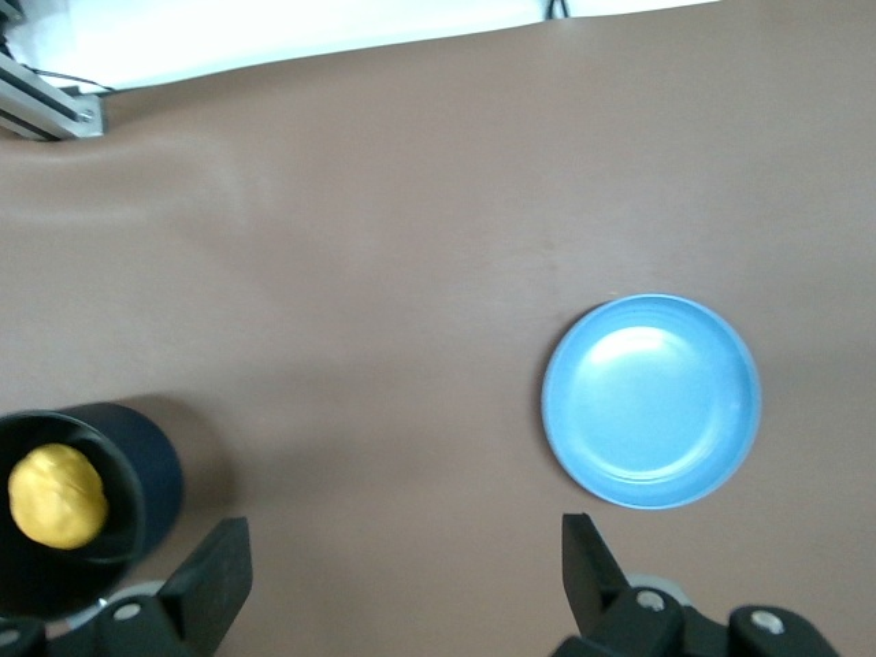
Q1. From this photo, how wide is the plate at (652, 389)? Reply in plain English.
A1. It measures about 19.8 centimeters.

